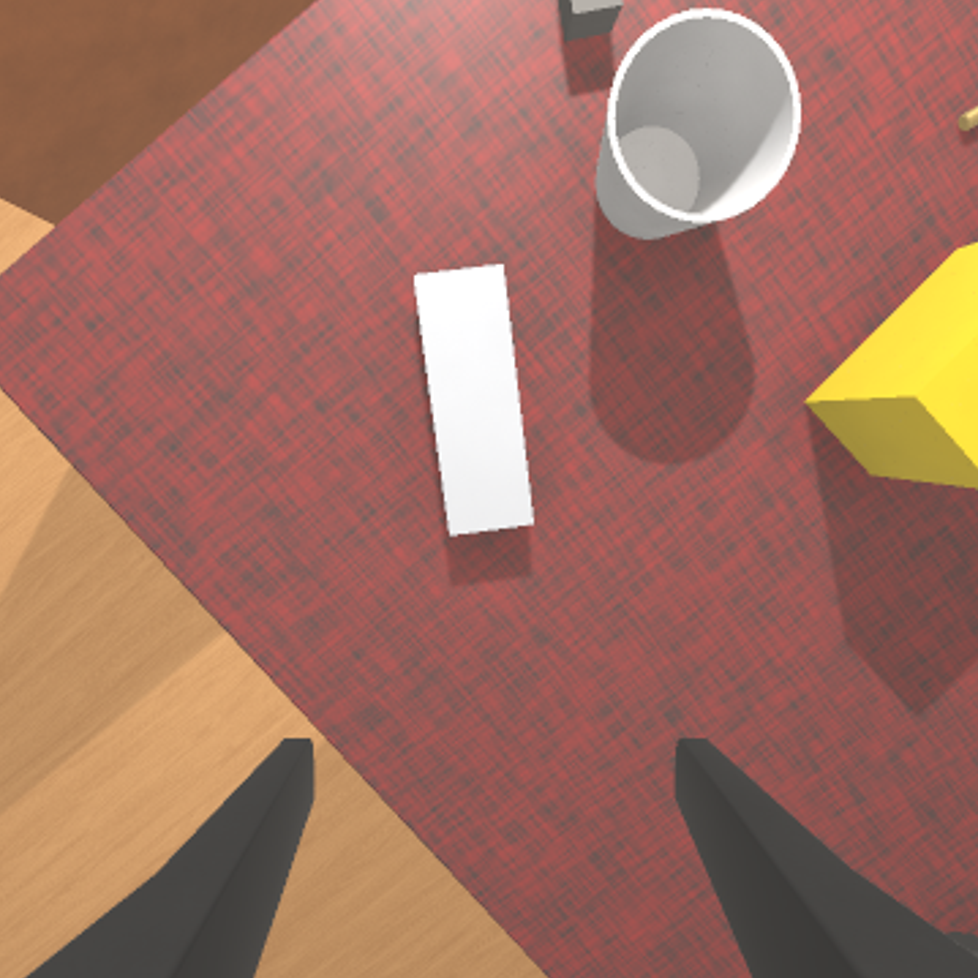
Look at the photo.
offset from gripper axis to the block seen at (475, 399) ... 0.3 cm left, then 7.5 cm up
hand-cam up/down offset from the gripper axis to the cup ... 21.1 cm up
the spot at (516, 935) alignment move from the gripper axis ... 2.1 cm right, then 25.6 cm down
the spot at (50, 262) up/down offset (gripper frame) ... 14.4 cm up
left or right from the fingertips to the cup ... right
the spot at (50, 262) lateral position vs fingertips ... 22.1 cm left
